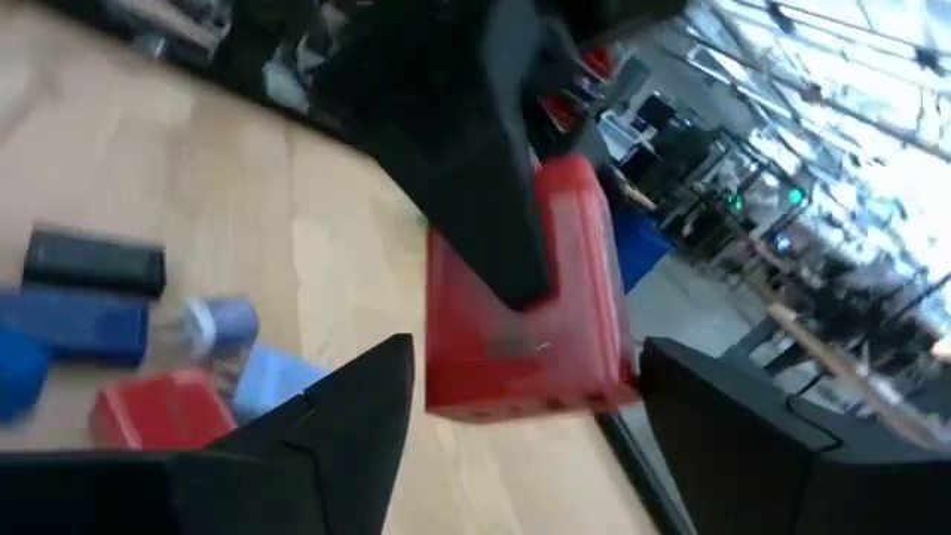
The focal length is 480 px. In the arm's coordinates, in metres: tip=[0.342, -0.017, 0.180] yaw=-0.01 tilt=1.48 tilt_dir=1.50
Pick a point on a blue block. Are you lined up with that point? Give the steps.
Blue block: pixel (24, 358)
Going straight down, the gripper lands at: (525, 352)
Gap right in the image ≈ -0.137 m
Gap up in the image ≈ 0.065 m
Image right, in the arm's axes = (cos(yaw), sin(yaw)) = (cos(-0.01), sin(-0.01)) = (1.000, -0.010)
Image up, in the arm's axes = (-sin(yaw), cos(yaw)) = (0.010, 1.000)
Move = gap right × image right + gap up × image up = -0.137 × (1.000, -0.010) + 0.065 × (0.010, 1.000) = (-0.136, 0.066) m
Goal = tip + move = (0.342, -0.017) + (-0.136, 0.066) = (0.206, 0.049) m
Distance to move = √((-0.136)² + 0.066²) = 0.151 m
Lined up (within 0.02 m)? 0.151 ≥ 0.02, so no
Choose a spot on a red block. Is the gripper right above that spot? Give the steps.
Red block: pixel (164, 410)
Going straight down, the gripper lands at: (525, 352)
Gap right in the image ≈ -0.084 m
Gap up in the image ≈ 0.072 m (measured in the arm's xy plane; from this camera angle, the point appears below the landing spot)
Image right, in the arm's axes = (cos(yaw), sin(yaw)) = (cos(-0.01), sin(-0.01)) = (1.000, -0.010)
Image up, in the arm's axes = (-sin(yaw), cos(yaw)) = (0.010, 1.000)
Move = gap right × image right + gap up × image up = -0.084 × (1.000, -0.010) + 0.072 × (0.010, 1.000) = (-0.083, 0.073) m
Goal = tip + move = (0.342, -0.017) + (-0.083, 0.073) = (0.259, 0.056) m
Distance to move = √((-0.083)² + 0.073²) = 0.111 m
Lined up (within 0.02 m)? 0.111 ≥ 0.02, so no
